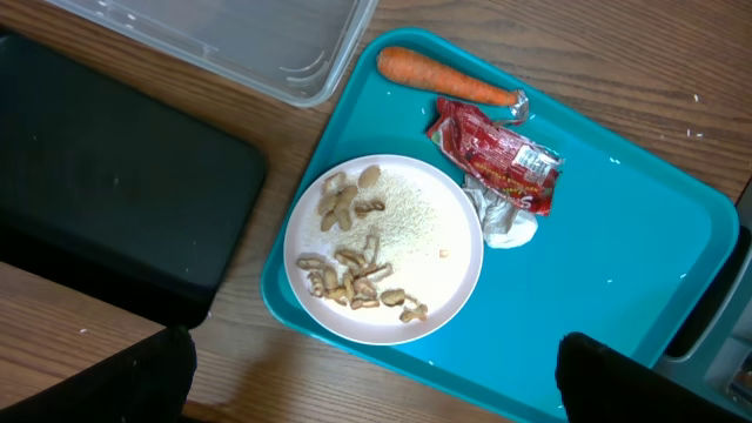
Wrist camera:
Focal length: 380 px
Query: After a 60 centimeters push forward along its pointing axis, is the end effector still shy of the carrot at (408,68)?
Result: No
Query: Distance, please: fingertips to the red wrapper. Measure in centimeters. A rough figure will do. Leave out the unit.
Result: 30
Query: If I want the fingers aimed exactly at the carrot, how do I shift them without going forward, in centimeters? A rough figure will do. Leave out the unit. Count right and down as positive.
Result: [3, -4]
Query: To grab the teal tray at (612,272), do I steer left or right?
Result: right
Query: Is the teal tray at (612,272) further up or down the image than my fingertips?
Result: Up
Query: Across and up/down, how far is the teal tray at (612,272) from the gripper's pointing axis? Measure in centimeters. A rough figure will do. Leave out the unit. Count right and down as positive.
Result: [25, 16]
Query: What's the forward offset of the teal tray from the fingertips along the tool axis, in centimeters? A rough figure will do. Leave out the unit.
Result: 26
